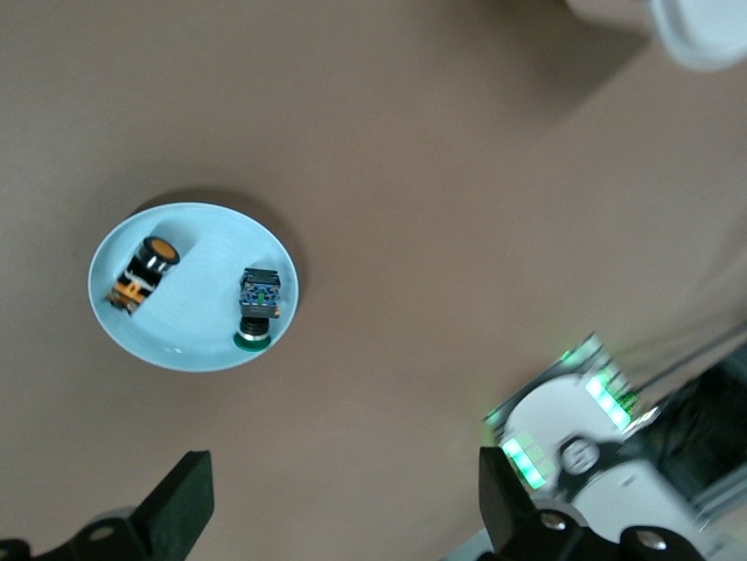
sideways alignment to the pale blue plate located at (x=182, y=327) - left: 18.8 centimetres
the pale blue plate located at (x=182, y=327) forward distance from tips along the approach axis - 29.5 centimetres
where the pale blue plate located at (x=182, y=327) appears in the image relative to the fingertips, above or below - above
